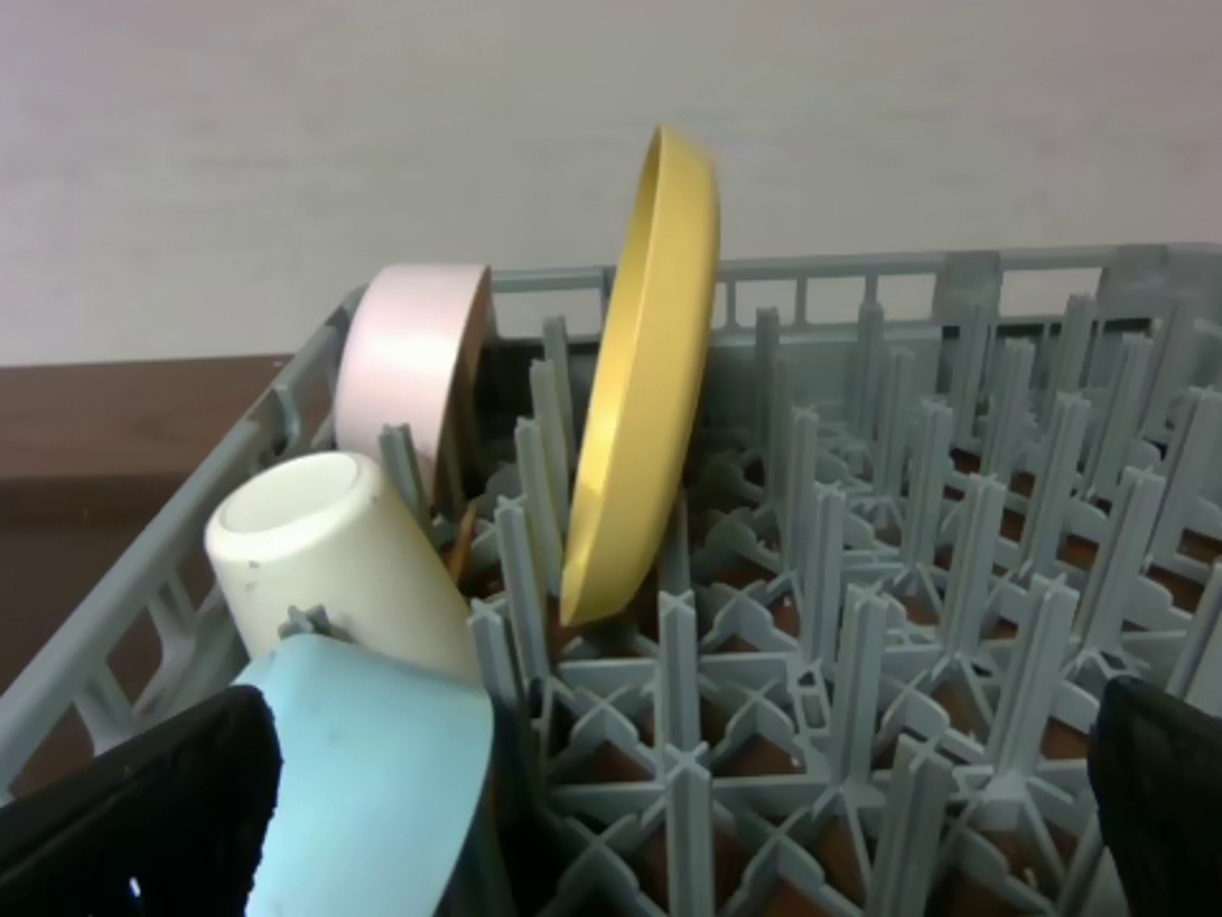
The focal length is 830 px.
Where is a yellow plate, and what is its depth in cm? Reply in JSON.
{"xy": [655, 334], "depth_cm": 22.2}
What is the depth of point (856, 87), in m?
0.54
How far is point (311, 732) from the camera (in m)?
0.17
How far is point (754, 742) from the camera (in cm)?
28.6
